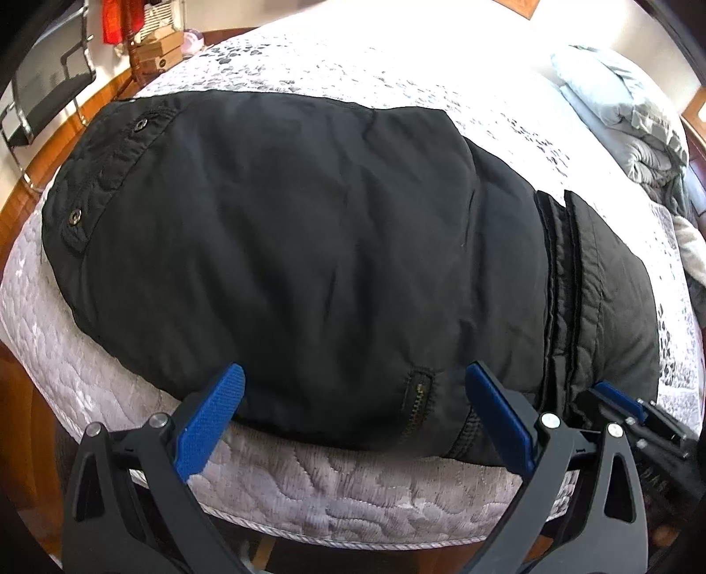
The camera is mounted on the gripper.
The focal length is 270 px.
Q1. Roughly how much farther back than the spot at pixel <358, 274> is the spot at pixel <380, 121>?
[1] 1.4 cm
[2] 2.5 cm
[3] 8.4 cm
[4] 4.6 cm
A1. [4] 4.6 cm

